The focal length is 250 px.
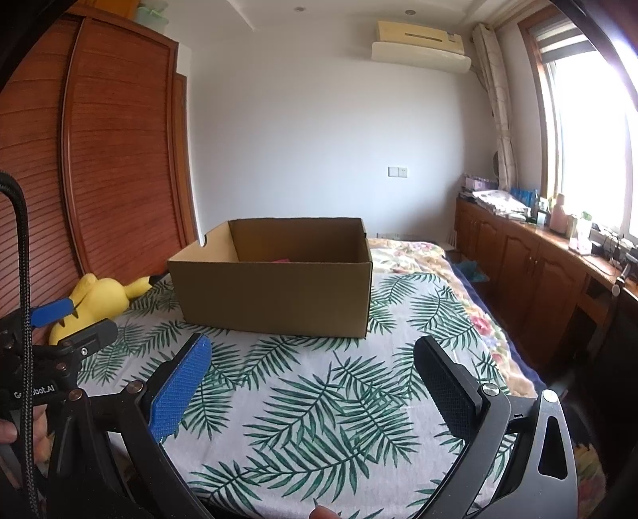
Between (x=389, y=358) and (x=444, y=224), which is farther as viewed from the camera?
(x=444, y=224)

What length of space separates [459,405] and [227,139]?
2418 mm

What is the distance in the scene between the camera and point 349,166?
198.2cm

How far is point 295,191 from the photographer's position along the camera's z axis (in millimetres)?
2133

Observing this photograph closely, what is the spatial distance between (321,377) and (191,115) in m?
2.567

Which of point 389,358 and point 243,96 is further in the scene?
point 243,96

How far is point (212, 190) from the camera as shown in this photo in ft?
7.226

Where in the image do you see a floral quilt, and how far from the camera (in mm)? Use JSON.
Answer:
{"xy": [419, 255], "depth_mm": 1264}

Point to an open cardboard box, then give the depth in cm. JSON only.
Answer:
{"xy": [275, 295], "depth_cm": 33.0}

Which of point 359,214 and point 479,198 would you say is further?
point 359,214

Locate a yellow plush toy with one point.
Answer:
[99, 298]

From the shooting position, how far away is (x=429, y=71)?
1491 mm

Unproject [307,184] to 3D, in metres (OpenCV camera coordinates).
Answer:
(-0.043, -0.705, 2.091)

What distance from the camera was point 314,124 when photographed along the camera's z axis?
185.9 centimetres

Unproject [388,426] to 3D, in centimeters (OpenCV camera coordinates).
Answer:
(8.1, 17.2, 21.1)

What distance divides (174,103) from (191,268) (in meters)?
1.321

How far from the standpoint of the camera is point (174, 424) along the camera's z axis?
2.59 inches

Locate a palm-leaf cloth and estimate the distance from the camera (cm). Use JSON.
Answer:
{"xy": [319, 403], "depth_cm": 24.9}

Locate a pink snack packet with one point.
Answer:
(281, 260)

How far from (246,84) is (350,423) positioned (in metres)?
2.444

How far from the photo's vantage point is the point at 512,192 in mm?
1370

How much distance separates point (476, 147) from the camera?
170.9 centimetres
